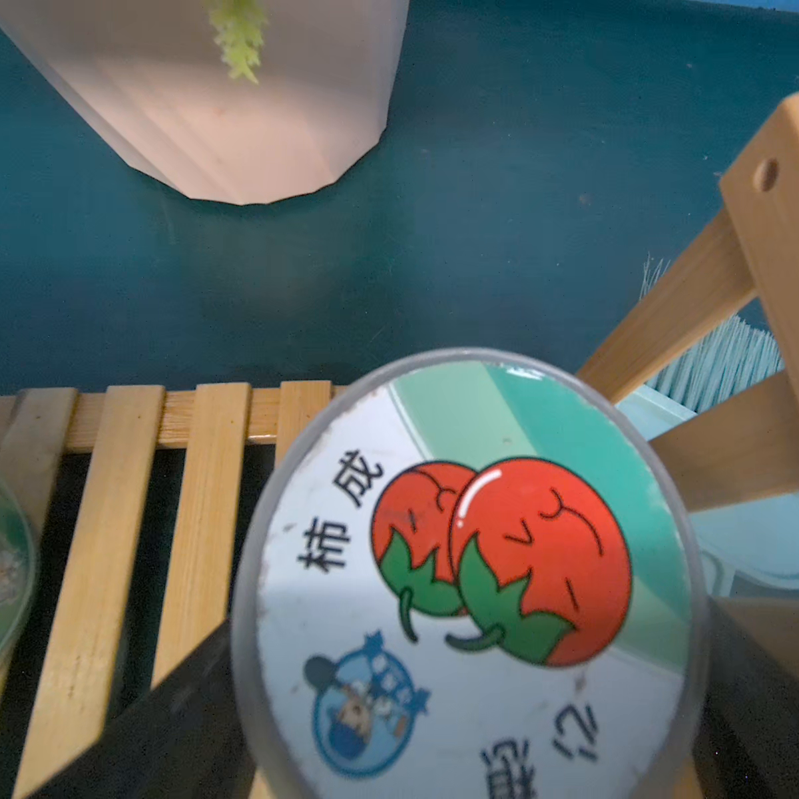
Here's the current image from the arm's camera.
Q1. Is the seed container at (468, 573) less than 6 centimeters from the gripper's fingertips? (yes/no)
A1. yes

